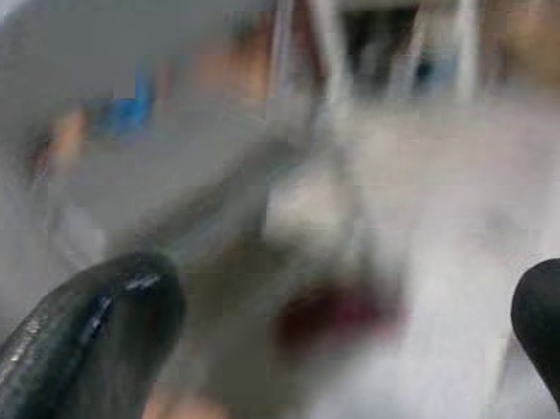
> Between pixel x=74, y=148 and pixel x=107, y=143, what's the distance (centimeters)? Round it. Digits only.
5
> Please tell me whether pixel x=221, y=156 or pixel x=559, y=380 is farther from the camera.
pixel x=221, y=156
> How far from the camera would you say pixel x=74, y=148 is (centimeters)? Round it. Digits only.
85
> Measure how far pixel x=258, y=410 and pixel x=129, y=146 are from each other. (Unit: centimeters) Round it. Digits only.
45
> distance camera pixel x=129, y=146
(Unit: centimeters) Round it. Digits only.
87
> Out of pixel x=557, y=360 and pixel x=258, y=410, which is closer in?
pixel x=557, y=360
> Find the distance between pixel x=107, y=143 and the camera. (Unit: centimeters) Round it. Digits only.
88
